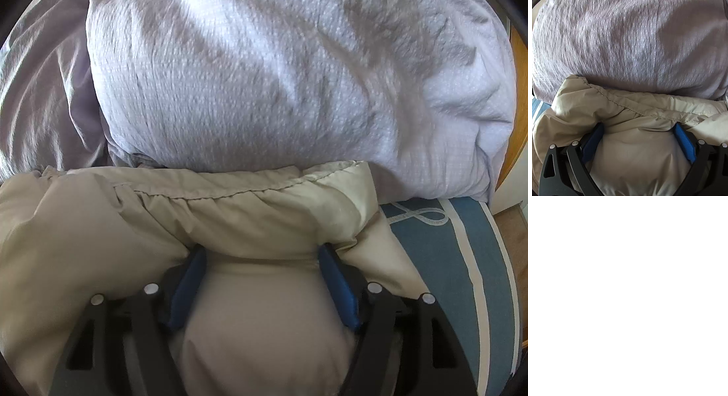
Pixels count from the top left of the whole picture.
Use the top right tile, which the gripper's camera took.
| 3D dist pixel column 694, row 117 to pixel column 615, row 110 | 9 centimeters. |
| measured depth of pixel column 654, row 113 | 10 centimeters. |
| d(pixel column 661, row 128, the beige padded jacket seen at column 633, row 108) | 4 centimeters. |
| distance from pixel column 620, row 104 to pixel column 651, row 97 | 3 centimeters. |
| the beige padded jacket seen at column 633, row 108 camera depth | 10 centimeters. |
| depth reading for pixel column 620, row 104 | 10 centimeters. |
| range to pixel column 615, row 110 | 10 centimeters. |
